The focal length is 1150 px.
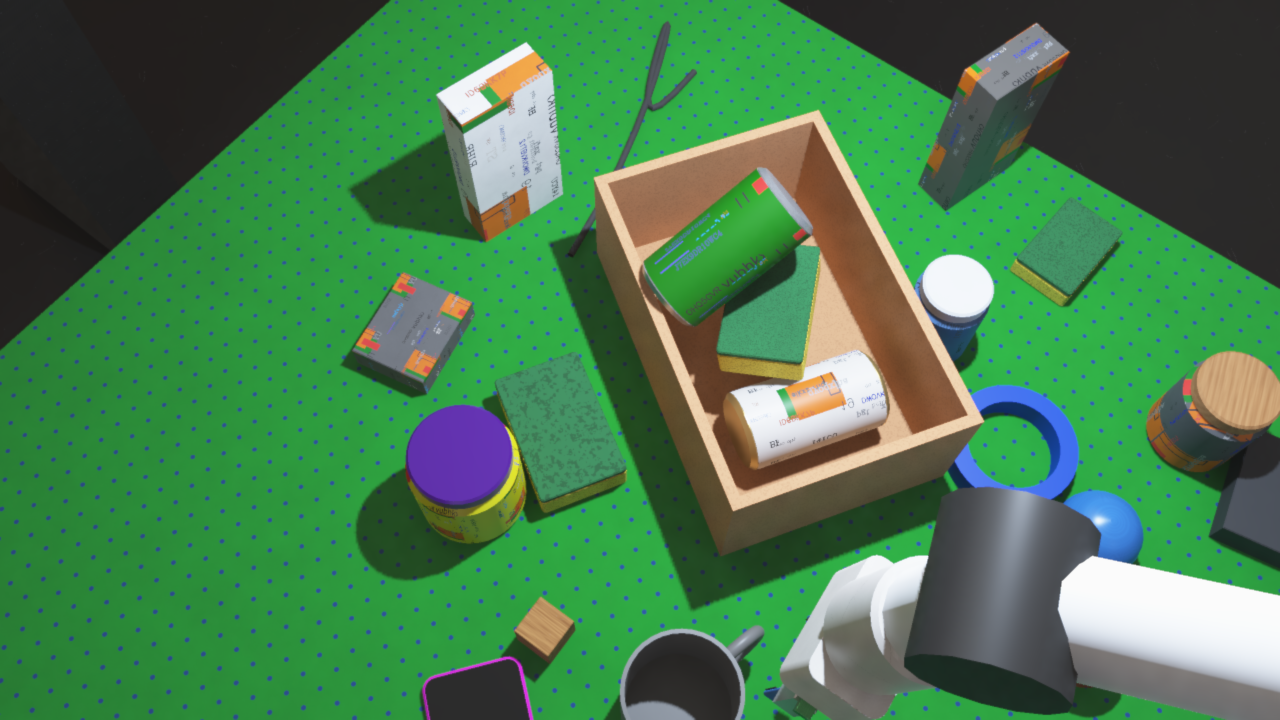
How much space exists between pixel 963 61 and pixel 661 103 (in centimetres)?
135.3

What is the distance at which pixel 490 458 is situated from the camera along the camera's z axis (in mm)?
853

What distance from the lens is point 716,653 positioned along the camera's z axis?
2.741 feet

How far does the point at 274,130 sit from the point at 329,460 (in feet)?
1.134

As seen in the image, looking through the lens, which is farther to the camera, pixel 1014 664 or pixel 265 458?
pixel 265 458

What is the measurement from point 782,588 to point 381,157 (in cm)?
54.4

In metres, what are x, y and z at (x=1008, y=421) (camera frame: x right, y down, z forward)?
(0.314, 0.052, 0.976)

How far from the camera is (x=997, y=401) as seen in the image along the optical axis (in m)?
0.958

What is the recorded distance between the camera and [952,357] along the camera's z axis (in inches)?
38.61

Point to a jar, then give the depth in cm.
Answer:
(955, 299), 91.7 cm

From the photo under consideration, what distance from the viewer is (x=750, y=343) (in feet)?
2.948

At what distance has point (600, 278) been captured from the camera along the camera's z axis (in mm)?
1031

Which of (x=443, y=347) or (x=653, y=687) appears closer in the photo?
(x=653, y=687)

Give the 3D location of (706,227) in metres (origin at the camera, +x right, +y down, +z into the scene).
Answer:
(0.050, -0.099, 0.861)

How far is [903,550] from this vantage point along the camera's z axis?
3.043ft

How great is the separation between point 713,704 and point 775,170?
1.490 feet

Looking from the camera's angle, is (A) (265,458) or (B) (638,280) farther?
(A) (265,458)

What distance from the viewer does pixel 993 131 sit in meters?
0.971
